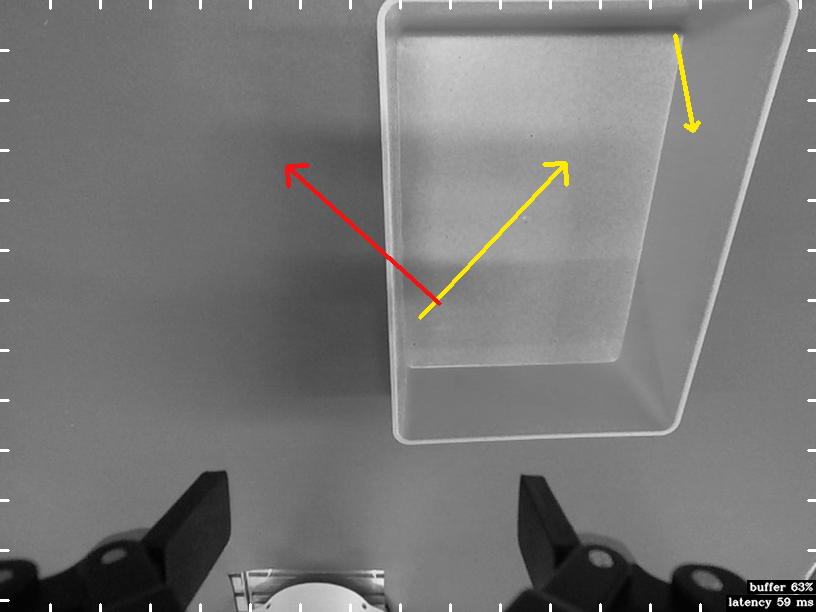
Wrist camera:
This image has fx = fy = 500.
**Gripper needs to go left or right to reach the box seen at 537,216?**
Right.

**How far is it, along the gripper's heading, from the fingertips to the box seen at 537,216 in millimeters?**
~281 mm.

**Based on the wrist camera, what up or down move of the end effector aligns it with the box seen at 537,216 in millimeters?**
108 mm up.

